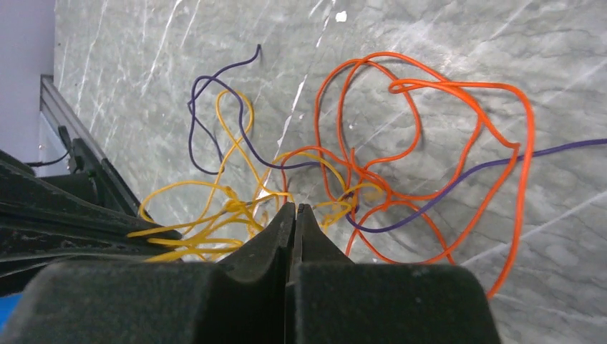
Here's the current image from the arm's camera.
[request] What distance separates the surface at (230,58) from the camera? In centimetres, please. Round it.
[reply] 23 centimetres
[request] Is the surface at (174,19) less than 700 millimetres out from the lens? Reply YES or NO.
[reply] YES
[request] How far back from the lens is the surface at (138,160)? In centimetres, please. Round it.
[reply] 35 centimetres
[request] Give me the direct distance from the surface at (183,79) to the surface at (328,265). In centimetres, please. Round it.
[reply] 28 centimetres
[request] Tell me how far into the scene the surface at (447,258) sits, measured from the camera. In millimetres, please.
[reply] 149 millimetres
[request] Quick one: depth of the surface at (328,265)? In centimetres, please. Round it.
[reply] 3 centimetres
